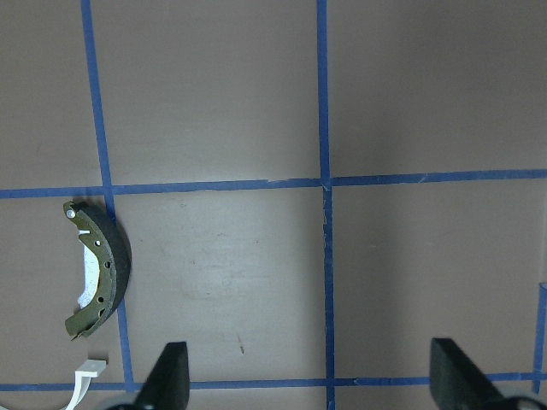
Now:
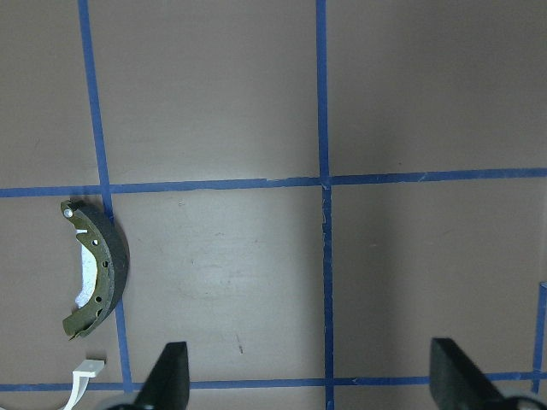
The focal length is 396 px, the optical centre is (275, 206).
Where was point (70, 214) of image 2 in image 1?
[73, 215]
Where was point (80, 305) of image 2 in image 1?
[83, 305]
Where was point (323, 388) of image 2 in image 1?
[324, 388]
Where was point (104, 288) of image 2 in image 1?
[106, 288]
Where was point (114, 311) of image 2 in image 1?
[116, 311]
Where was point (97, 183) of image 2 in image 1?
[100, 184]
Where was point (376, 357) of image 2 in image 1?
[377, 357]
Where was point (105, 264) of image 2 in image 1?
[107, 264]
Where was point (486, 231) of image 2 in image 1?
[486, 232]
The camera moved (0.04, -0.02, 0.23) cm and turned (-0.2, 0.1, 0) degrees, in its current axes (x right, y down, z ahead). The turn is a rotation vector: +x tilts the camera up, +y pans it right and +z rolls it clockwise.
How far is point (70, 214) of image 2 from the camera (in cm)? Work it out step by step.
Match in image 1: (73, 215)
Lens distortion: small
Without the rotation = (73, 215) rotated by (0.2, -0.1, 0) degrees = (72, 214)
Shift in x = 72 − 70 = 2 px, too small to triangulate
Depth ≈ 41.6 cm
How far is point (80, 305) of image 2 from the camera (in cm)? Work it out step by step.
Match in image 1: (83, 305)
Lens distortion: small
Without the rotation = (83, 305) rotated by (0.2, -0.1, 0) degrees = (82, 304)
Shift in x = 82 − 80 = 2 px, too small to triangulate
Depth ≈ 44.6 cm
